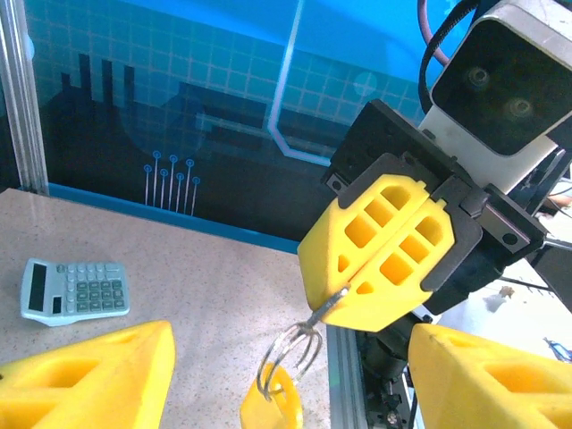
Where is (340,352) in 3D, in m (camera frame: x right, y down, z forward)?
(0.094, 0.237, 0.592)

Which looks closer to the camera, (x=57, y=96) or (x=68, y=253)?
(x=68, y=253)

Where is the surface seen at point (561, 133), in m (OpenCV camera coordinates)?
(0.099, -0.029, 0.123)

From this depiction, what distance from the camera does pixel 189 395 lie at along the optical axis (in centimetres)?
47.2

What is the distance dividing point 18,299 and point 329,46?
659 millimetres

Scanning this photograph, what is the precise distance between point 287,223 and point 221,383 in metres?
0.407

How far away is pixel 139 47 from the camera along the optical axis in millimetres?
639

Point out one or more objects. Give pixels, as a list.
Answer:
- keyring [273,406]

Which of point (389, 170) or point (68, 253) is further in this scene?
point (68, 253)

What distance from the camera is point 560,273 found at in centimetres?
159.4

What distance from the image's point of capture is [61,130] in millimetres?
734

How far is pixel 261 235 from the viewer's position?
2.749ft

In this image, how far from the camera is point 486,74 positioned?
0.412 feet

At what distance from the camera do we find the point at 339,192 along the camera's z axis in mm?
206

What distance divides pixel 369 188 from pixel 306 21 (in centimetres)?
56.5

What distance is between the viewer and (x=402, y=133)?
15.9 cm

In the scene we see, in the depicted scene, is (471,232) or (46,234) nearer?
(471,232)
